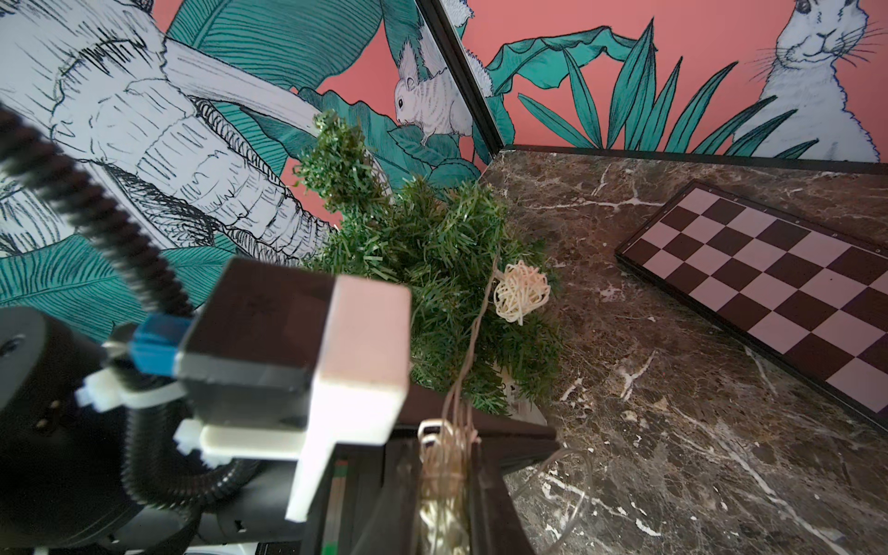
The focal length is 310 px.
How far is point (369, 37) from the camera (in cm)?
56.9
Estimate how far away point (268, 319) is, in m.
0.066
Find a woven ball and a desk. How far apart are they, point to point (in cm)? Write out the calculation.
Woven ball: at (521, 290), depth: about 19.5 cm
Desk: at (674, 433), depth: about 34.0 cm
Difference across the image: about 25.3 cm
Depth difference = 34.0 - 19.5 = 14.5 cm
Distance = sqrt(difference across the image^2 + depth difference^2) = sqrt(25.3^2 + 14.5^2) = 29.2 cm
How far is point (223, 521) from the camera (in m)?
0.133
